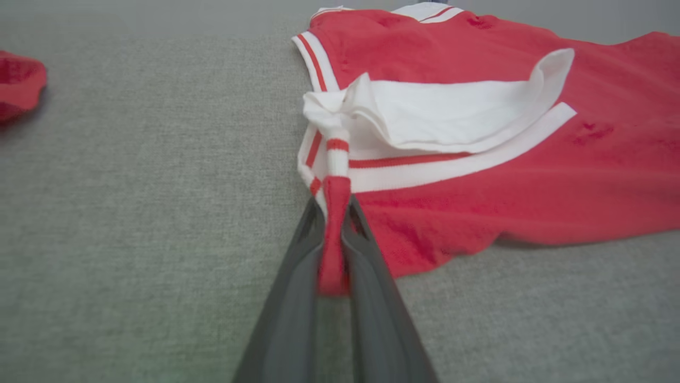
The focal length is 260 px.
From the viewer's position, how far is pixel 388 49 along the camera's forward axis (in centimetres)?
18.0

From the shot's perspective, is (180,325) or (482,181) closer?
(180,325)

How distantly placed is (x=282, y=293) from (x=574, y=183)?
0.456 feet

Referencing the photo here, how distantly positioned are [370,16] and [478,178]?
0.165 metres

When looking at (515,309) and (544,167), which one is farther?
(544,167)

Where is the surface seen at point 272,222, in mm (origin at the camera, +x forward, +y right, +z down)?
(102, -27, 15)

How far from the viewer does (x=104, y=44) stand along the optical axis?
174mm

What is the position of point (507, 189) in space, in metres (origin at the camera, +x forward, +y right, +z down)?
(0.116, 0.075, 0.003)

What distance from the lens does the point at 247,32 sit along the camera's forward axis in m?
0.200

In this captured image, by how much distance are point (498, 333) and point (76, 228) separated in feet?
0.518

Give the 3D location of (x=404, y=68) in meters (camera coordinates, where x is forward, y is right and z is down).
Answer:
(0.172, 0.042, -0.076)

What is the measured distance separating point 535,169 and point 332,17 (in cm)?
17.1

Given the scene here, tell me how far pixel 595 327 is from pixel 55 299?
19.0cm

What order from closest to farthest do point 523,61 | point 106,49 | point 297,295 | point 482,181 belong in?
point 297,295, point 482,181, point 106,49, point 523,61

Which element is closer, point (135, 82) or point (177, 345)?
point (177, 345)

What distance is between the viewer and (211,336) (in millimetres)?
79

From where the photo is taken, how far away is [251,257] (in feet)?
0.308

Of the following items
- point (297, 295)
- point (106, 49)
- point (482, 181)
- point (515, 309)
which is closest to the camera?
point (297, 295)

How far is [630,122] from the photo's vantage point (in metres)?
0.156

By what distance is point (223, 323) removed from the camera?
0.082 m

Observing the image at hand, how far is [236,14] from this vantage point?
9.00 inches

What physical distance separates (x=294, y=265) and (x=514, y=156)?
0.395 feet

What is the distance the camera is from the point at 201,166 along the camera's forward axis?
11.5 centimetres
